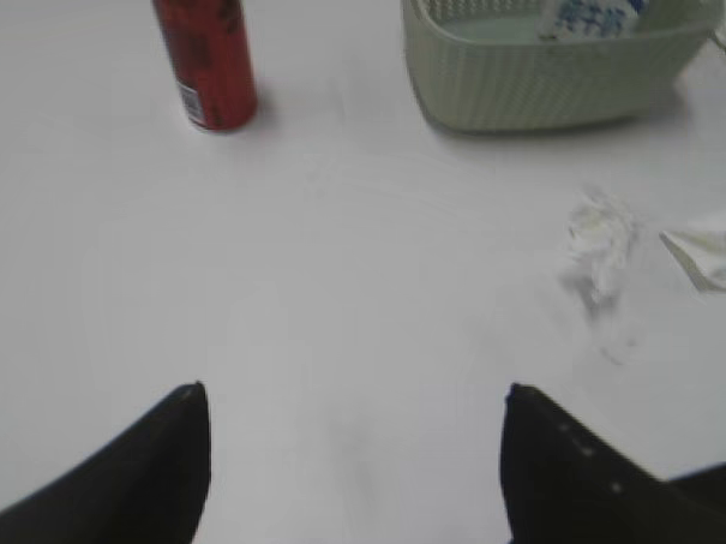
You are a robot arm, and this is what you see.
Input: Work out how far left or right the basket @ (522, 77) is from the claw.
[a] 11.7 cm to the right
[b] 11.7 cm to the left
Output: [a]
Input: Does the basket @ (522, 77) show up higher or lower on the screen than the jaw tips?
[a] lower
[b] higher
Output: [b]
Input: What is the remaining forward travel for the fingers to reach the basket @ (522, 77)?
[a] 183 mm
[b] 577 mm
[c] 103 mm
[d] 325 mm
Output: [d]
